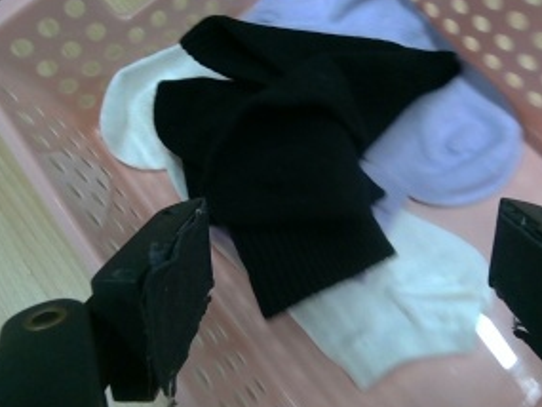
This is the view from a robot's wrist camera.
The white sock at (396, 309) is at a depth of 8in.
The z-distance from the camera to the pale purple sock at (453, 147) is 8in.
The distance between the lens and the black sock at (293, 151) is 7in.
